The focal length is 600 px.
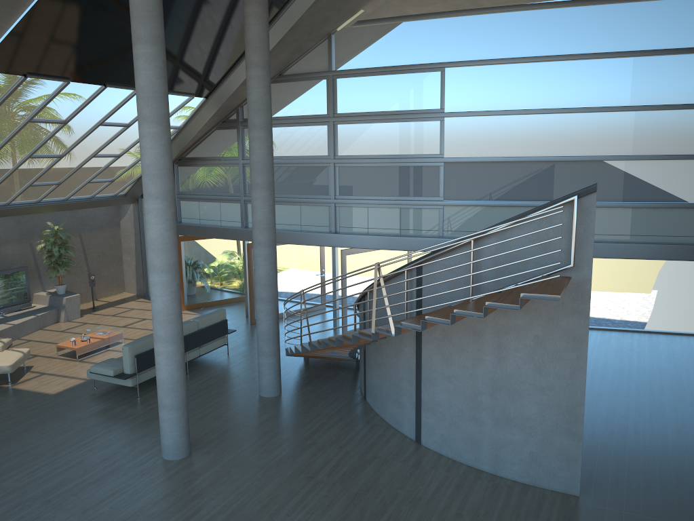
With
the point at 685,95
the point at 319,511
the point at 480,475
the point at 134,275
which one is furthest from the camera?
the point at 134,275

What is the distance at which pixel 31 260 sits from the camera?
15.3 m

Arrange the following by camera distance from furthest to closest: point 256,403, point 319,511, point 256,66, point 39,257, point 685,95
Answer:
point 39,257, point 685,95, point 256,403, point 256,66, point 319,511

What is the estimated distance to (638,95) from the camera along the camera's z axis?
36.2 ft

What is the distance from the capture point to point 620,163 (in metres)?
11.3

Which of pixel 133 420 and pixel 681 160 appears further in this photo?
pixel 681 160

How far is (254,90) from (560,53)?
5.95 metres

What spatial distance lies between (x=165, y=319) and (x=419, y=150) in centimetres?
681

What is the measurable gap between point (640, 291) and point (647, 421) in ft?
30.9

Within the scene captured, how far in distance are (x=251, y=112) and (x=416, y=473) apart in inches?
228

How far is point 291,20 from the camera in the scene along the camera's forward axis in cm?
1117

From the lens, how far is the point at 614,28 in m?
11.0

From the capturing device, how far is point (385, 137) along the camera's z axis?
1269 cm

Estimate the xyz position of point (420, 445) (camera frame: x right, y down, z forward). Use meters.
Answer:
(1.02, 2.56, 8.34)

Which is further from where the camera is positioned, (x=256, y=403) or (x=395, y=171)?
(x=395, y=171)

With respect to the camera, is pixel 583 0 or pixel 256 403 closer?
pixel 256 403

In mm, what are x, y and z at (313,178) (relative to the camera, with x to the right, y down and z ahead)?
(-766, -1862, 13586)

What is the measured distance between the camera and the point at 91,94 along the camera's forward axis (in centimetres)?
1053

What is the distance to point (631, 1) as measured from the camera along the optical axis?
1082cm

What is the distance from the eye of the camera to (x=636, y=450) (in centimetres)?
811

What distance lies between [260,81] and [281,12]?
2362 mm

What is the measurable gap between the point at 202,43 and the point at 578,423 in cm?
857

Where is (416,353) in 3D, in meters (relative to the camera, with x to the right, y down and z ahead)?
(0.95, 1.27, 8.19)
